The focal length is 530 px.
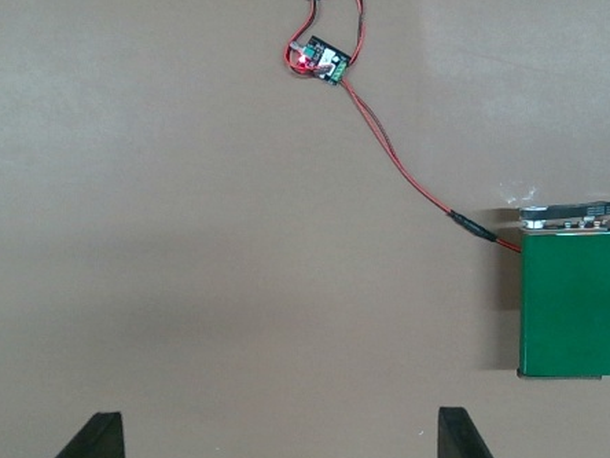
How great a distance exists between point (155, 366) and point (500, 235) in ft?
1.424

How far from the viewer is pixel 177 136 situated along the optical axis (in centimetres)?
60.2

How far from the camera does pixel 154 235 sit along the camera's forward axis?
624 millimetres

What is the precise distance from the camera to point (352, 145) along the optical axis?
1.931ft

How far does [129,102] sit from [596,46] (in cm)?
51.1

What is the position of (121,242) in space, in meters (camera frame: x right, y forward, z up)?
(-0.215, 0.628, -0.016)

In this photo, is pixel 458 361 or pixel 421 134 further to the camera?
pixel 458 361

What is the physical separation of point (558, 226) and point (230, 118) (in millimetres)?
365

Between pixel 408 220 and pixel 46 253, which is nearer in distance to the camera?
pixel 408 220

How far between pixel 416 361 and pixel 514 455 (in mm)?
168

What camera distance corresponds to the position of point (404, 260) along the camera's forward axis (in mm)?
605

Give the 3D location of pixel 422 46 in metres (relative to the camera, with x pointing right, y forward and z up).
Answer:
(0.126, 0.565, 0.197)

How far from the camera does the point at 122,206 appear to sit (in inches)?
24.45

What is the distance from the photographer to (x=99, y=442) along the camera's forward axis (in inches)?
5.33

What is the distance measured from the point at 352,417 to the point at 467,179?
0.312m

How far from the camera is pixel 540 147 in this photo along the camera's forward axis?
0.572 meters

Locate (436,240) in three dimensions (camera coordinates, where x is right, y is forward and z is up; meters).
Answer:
(0.148, 0.598, -0.012)

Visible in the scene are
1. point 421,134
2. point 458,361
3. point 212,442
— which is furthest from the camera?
point 212,442

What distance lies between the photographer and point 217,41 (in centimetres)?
58.1

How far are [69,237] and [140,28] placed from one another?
10.02 inches

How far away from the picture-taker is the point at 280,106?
23.14 inches

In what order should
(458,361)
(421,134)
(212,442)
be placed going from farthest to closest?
(212,442)
(458,361)
(421,134)

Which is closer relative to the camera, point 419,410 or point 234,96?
point 234,96
